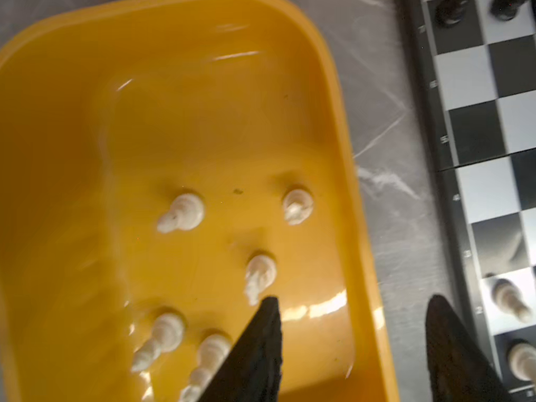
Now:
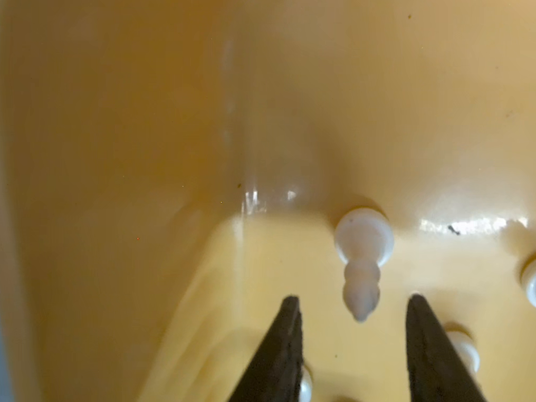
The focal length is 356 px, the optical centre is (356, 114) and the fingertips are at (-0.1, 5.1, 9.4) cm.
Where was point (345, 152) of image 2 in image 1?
[163, 165]
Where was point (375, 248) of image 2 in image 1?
[195, 215]
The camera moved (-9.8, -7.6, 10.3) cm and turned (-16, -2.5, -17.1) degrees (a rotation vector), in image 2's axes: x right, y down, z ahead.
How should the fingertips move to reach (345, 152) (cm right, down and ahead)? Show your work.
Match in image 1: (163, 165)
Lens distortion: small
Corrected for the turn = (163, 165) rotated by (16, 2.5, 17.1) degrees = (187, 9)
Shift in x = 187 − 345 = -158 px
Pixels from centre = 187 − 356 = -169 px
Depth = (focal length × move right − pixels from centre × move ahead) ÷ shift = (356 × (-9.8) − (-169) × 10.3) ÷ (-158) = (-3488.8 − (-1740.7)) ÷ (-158) = -1748.1 ÷ (-158) = 11.1 cm
Right of the camera = (x − centre x) × depth ÷ focal length = (345 − 356) × 11.1 ÷ 356 = -0.3 cm
Down from the camera = (y − centre y) × depth ÷ focal length = (152 − 114) × 11.1 ÷ 356 = 1.2 cm
Offset = (right, down, depth) − fingertips = (-0.3, 1.2, 11.1) − (-0.1, 5.1, 9.4) = (-0.2, -3.9, 1.7) cm
Is that point where the fingertips would close? no
